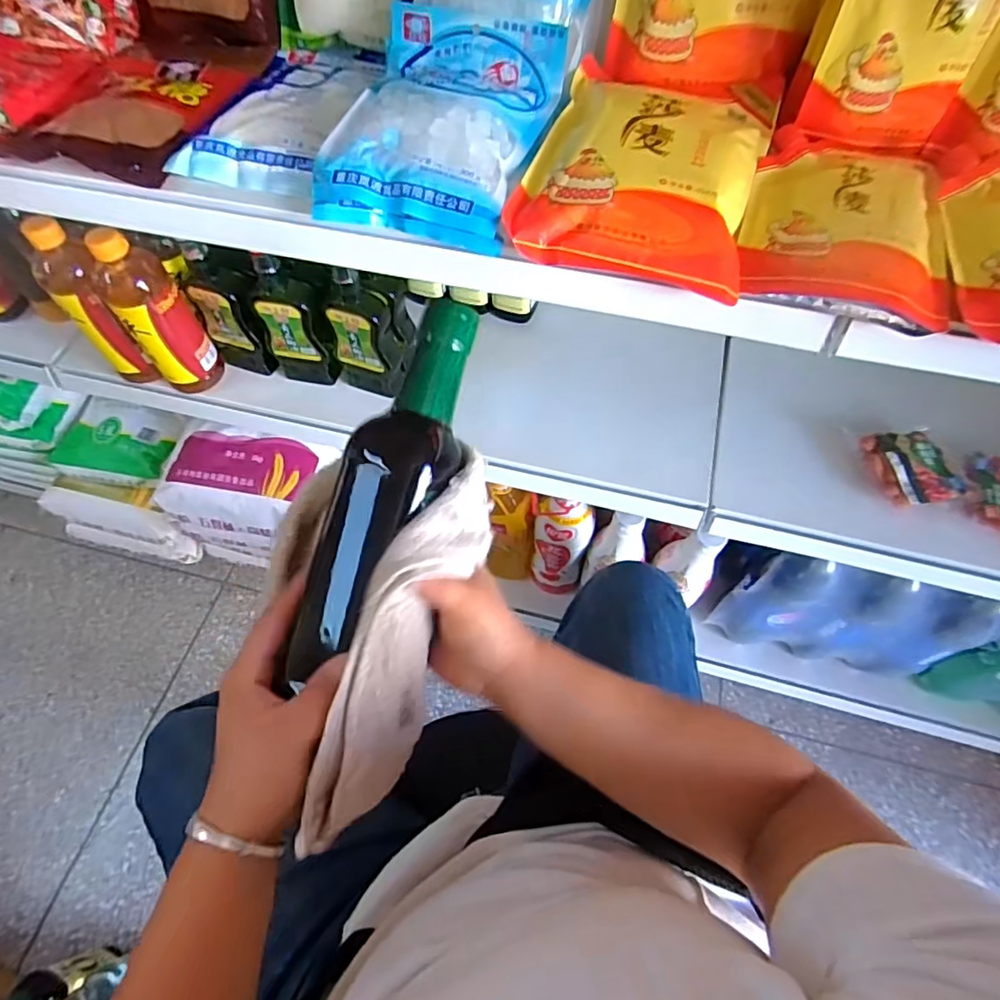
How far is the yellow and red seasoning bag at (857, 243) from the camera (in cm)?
43.1
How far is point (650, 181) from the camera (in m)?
0.436
